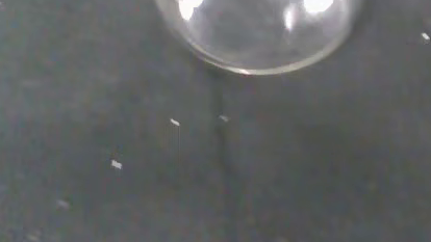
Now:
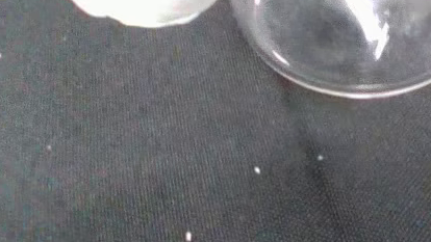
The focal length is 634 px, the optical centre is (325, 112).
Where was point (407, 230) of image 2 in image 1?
[273, 179]
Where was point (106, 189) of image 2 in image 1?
[66, 122]
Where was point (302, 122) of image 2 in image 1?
[216, 88]
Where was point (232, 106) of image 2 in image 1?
[167, 69]
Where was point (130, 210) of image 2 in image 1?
[81, 140]
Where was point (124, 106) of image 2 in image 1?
[86, 59]
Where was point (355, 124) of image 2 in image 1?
[255, 95]
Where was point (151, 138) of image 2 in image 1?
[103, 87]
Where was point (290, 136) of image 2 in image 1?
[205, 99]
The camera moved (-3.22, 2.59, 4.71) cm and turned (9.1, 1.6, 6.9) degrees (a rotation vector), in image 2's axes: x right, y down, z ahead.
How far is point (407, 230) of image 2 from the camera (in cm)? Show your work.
Same point in image 1: (273, 179)
Lens distortion: small
Corrected for the turn = (273, 179) rotated by (-9.1, -1.6, -6.9) degrees = (268, 291)
Disparity in x = 268 - 407 = -139 px
Pixels from centre = 268 - 325 = -57 px
Depth = (focal length × move right - pixels from centre × move ahead) / disparity = (634 × (-3.22) - (-57) × 4.71) / (-139) = (-2041.48 - (-268.47)) / (-139) = -1773.01 / (-139) = 12.8 cm
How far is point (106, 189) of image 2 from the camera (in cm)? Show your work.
Same point in image 1: (66, 122)
Lens distortion: small
Corrected for the turn = (66, 122) rotated by (-9.1, -1.6, -6.9) degrees = (49, 258)
Disparity in y = 258 - 189 = 69 px
Pixels from centre = 258 - 112 = 146 px
Depth = (focal length × move down - pixels from centre × move ahead) / disparity = (634 × 2.59 - 146 × 4.71) / 69 = (1642.06 - 687.66) / 69 = 954.4 / 69 = 13.8 cm
